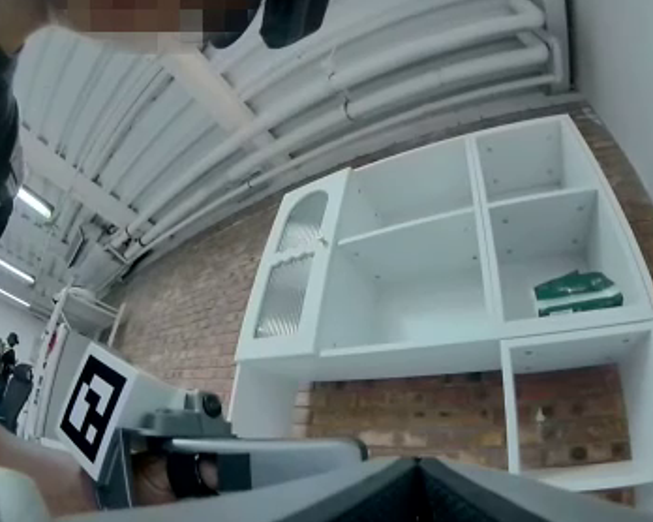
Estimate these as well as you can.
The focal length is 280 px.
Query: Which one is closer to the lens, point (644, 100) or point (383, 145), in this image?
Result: Between point (644, 100) and point (383, 145), the one more in the foreground is point (644, 100).
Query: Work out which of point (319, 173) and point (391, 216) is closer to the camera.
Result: Checking point (319, 173) against point (391, 216), the one with less depth is point (391, 216).
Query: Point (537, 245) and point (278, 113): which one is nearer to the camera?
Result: Of point (537, 245) and point (278, 113), the camera is closer to point (537, 245).
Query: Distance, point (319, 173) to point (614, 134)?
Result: Point (319, 173) and point (614, 134) are 64.8 in apart.
